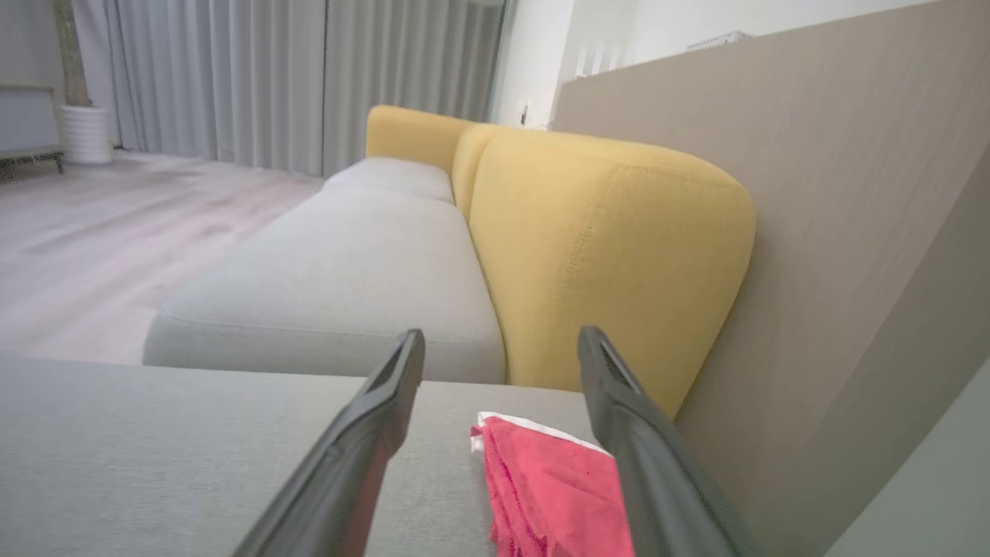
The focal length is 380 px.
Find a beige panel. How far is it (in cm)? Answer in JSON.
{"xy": [813, 231], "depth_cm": 50.6}
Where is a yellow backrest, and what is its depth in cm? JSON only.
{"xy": [610, 254], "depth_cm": 53.3}
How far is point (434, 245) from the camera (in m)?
0.997
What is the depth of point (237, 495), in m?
0.277
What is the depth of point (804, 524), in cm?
54.4
